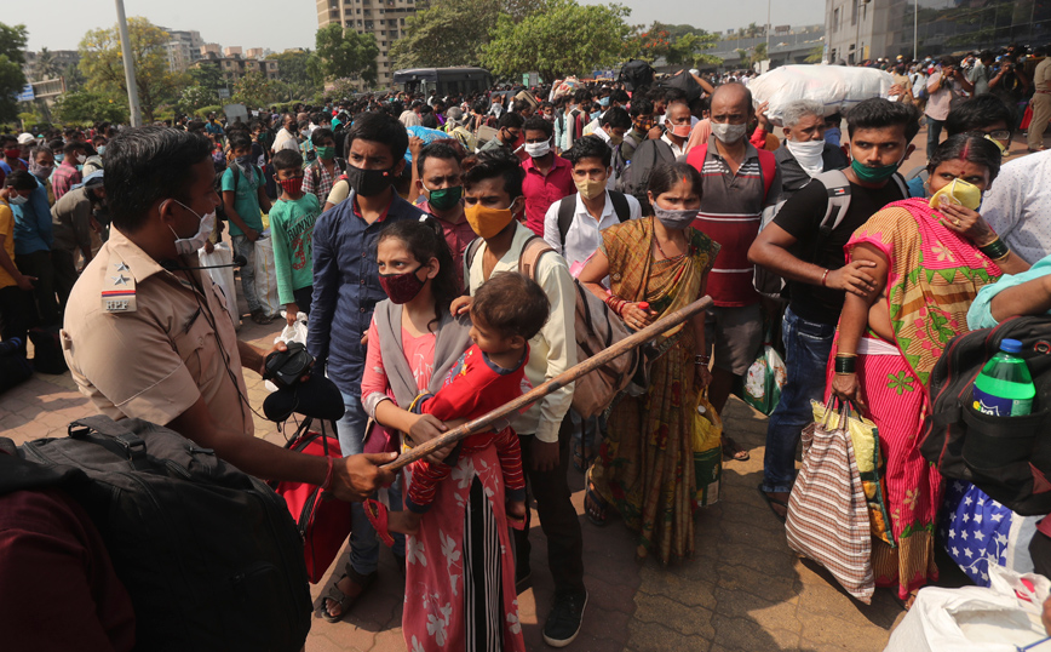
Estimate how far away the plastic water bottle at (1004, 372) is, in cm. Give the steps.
Opposite edges: (1004, 338), (1004, 416)
True size ≈ 22.2 cm
Size in pixels = 416 − 338 = 78 px
Focal length ≈ 630 px
Depth = focal length × true size ÷ size in pixels = 630 × 22.2 ÷ 78 = 179.3 cm
